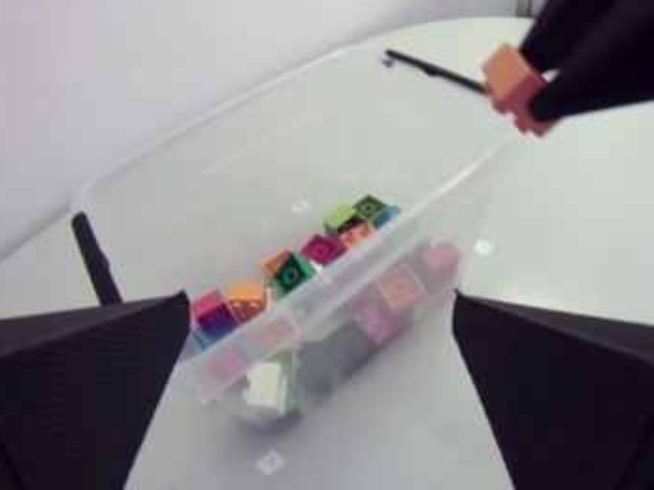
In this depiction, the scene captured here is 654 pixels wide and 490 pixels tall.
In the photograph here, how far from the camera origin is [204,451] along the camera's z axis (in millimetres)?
310

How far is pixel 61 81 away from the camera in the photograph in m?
0.453

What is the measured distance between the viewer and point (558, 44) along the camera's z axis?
0.541ft

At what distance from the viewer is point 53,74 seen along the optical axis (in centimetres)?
44.1

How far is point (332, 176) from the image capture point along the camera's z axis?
0.406 metres

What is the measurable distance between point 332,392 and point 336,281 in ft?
0.568

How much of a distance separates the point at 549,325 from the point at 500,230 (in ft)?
1.258

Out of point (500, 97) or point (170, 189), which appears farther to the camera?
point (170, 189)

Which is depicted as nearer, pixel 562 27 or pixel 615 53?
pixel 615 53

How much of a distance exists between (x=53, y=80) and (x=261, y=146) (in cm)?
34.4

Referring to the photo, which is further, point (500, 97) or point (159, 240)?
point (159, 240)

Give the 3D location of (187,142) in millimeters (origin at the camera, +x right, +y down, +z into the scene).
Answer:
(-105, -76, 302)

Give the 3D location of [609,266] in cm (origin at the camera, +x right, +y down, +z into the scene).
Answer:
(28.6, 3.0, 36.7)

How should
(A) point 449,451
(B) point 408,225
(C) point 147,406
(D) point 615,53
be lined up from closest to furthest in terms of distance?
(C) point 147,406 → (D) point 615,53 → (B) point 408,225 → (A) point 449,451

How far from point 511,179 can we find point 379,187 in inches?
6.52

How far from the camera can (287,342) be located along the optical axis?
190 millimetres

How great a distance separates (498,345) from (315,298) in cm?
11.6

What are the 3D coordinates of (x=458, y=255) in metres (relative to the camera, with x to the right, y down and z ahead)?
(0.105, 0.010, 0.331)

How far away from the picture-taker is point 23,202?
0.493 meters

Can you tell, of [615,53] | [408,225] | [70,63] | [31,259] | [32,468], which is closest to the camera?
[32,468]

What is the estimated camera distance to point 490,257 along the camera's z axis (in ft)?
1.319

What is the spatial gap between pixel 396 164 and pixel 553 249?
184mm

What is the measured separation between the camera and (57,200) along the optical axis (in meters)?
0.531
